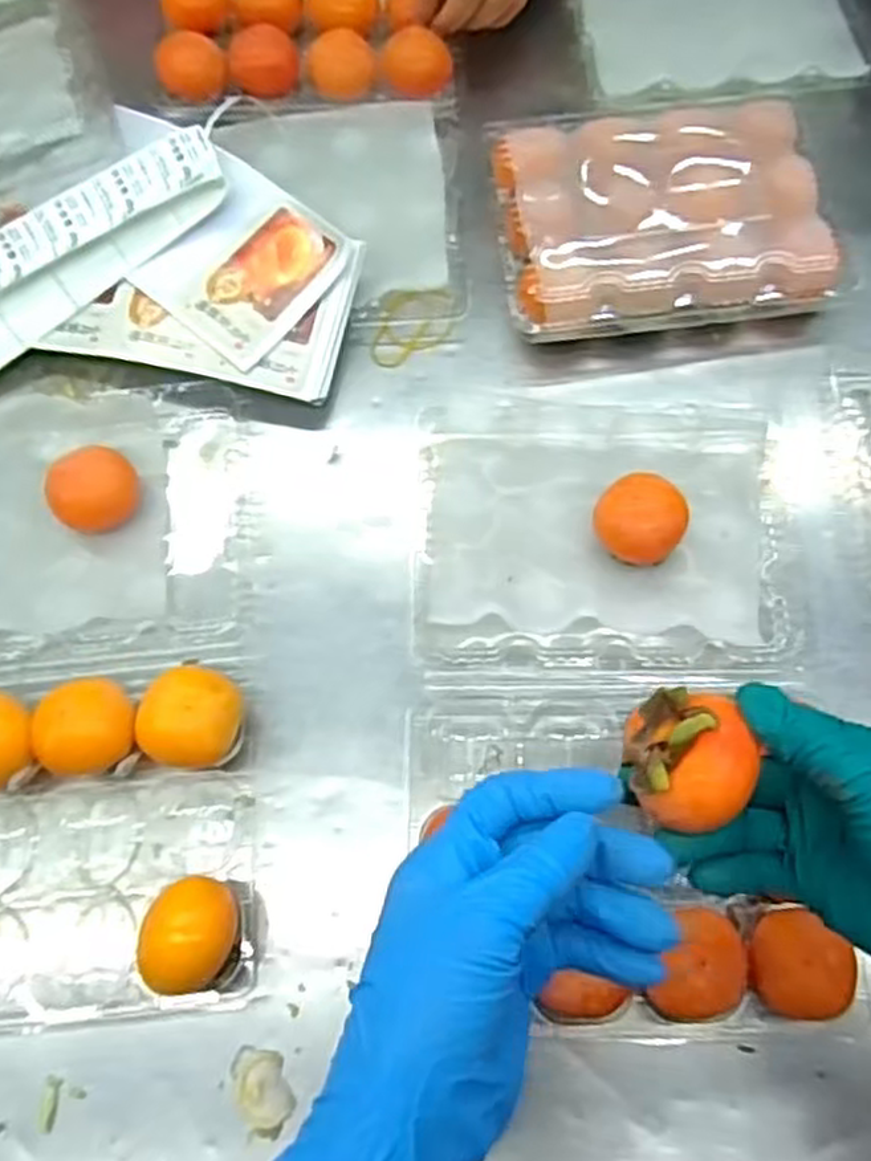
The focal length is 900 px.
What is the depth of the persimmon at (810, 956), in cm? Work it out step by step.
Endpoints: (798, 905), (798, 1021)
Real size: about 5.6 cm
Size in the image = 1021 - 905 = 116 px
Depth = focal length * real size / size in the image = 900 * 5.6 / 116 = 43.4 cm
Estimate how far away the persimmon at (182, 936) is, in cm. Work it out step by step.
Endpoints: (187, 876), (186, 995)
Real size: about 5.8 cm
Size in the image = sqrt((187 - 186)^2 + (995 - 876)^2) = 119 px
Depth = focal length * real size / size in the image = 900 * 5.8 / 119 = 43.9 cm
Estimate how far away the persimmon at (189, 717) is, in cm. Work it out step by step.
Endpoints: (134, 718), (244, 718)
Real size: about 5.9 cm
Size in the image = 244 - 134 = 110 px
Depth = focal length * real size / size in the image = 900 * 5.9 / 110 = 48.3 cm
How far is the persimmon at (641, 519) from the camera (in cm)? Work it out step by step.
Endpoints: (591, 518), (690, 518)
Real size: about 5.7 cm
Size in the image = 690 - 591 = 99 px
Depth = focal length * real size / size in the image = 900 * 5.7 / 99 = 51.8 cm
